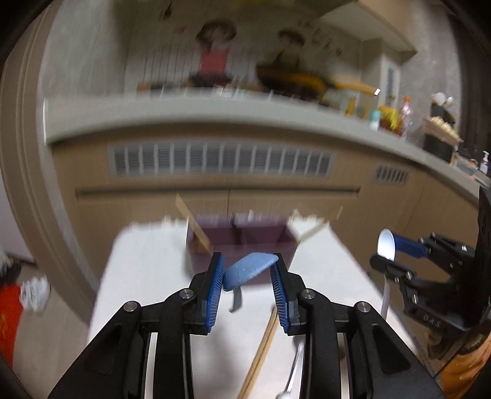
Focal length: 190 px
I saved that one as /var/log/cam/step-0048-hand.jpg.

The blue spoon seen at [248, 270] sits 0.112 m from the camera.
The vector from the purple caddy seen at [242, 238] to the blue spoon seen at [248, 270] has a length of 0.251 m.
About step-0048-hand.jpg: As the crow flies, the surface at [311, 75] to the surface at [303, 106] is 0.265 m.
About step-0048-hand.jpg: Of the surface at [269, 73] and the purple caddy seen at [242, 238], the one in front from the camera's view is the purple caddy seen at [242, 238].
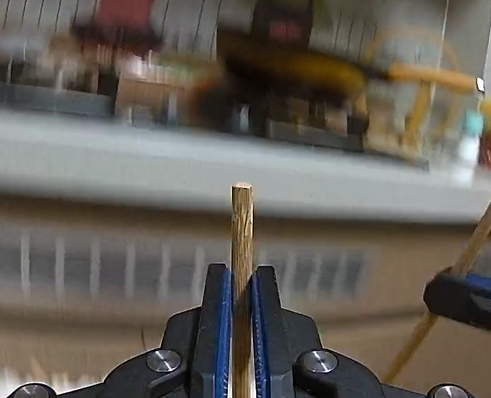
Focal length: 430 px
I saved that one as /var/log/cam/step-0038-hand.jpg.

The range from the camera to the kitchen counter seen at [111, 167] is 0.379 m.
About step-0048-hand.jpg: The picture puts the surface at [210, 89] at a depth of 0.790 m.
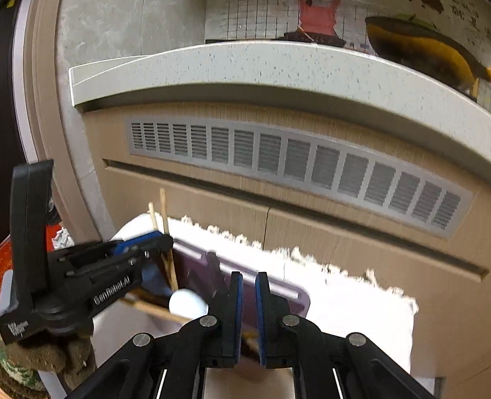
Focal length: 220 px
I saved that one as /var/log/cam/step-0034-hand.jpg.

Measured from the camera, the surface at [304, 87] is 0.203 m away.
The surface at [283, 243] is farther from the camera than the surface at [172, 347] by 0.293 m.
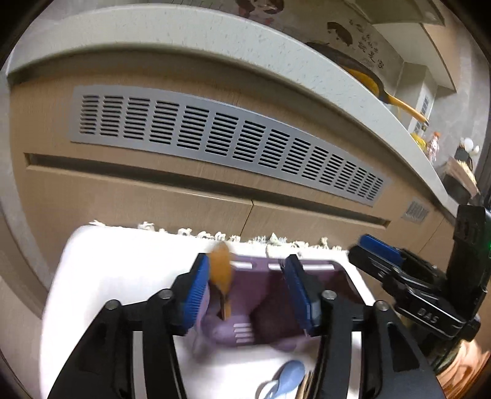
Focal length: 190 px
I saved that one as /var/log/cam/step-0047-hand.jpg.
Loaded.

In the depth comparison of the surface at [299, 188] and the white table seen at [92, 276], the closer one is the white table seen at [92, 276].
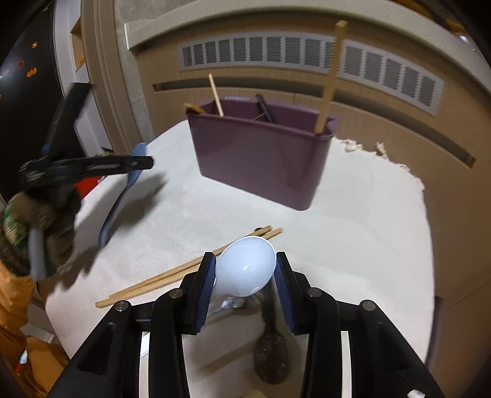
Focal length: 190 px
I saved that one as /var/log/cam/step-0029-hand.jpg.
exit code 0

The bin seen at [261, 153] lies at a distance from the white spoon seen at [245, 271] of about 0.132 m.
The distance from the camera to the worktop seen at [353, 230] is 0.211 m.
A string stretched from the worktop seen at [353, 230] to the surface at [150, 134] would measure 0.688 m.
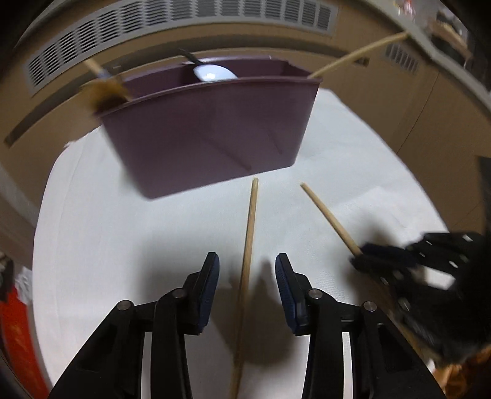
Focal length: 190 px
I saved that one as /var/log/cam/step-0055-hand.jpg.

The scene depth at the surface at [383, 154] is 0.239 m.
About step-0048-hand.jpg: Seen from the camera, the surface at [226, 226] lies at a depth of 0.351 m.
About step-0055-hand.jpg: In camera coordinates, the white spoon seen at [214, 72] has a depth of 0.111 m.
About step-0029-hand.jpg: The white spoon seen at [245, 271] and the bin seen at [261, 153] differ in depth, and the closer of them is the white spoon.
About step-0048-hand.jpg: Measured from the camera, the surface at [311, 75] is 0.495 m away.
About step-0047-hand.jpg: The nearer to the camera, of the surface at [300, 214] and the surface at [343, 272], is the surface at [343, 272].
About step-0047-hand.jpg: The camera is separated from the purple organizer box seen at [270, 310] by 0.198 m.
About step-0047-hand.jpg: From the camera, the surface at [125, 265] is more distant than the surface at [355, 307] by 0.153 m.
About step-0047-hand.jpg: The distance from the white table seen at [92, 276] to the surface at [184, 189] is 0.190 m.
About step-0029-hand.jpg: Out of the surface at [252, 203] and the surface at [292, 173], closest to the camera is the surface at [292, 173].
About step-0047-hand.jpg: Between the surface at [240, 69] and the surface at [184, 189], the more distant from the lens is the surface at [184, 189].
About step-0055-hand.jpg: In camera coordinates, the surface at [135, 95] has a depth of 0.142 m.
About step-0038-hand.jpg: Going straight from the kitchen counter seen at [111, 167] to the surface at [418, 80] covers 0.570 m.
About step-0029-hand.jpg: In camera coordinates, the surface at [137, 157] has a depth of 0.206 m.
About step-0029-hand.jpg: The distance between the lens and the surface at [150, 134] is 0.596 m.
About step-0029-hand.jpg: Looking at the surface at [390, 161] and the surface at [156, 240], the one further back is the surface at [390, 161].
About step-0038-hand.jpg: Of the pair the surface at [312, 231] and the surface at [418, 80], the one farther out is the surface at [418, 80].
